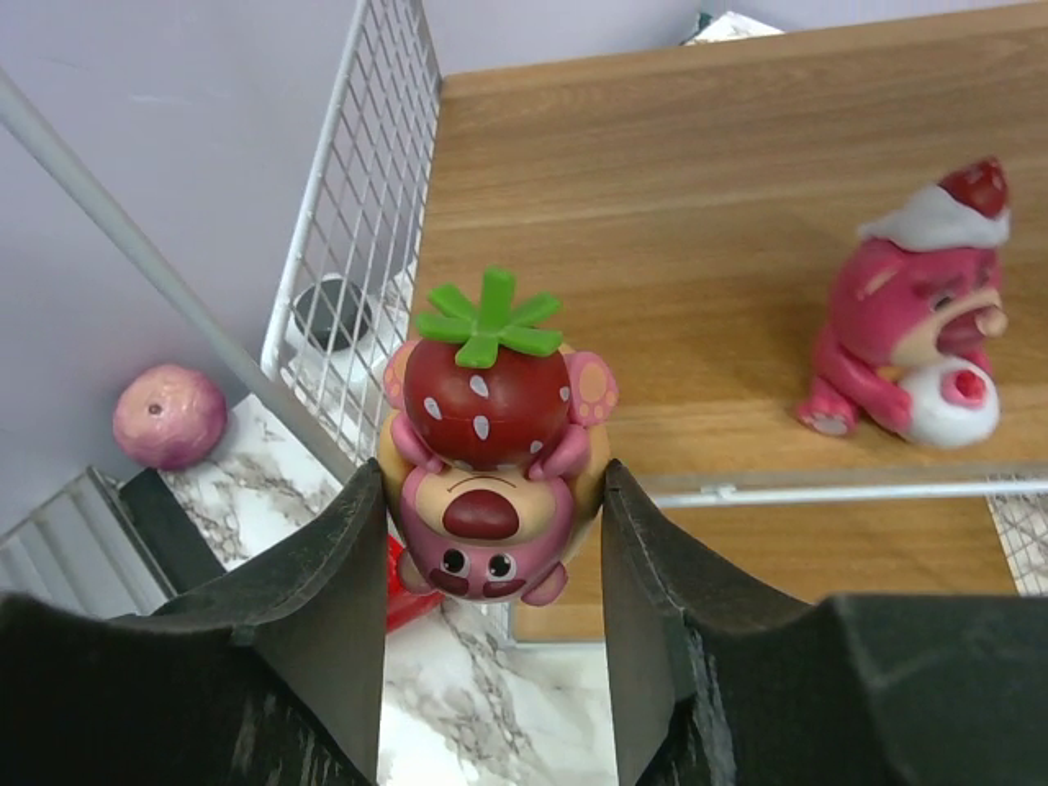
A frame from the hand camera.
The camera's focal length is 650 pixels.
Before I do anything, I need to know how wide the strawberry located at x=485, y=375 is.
roughly 0.030 m
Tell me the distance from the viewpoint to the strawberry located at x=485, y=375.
roughly 0.114 m
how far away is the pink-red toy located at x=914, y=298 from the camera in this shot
roughly 0.131 m
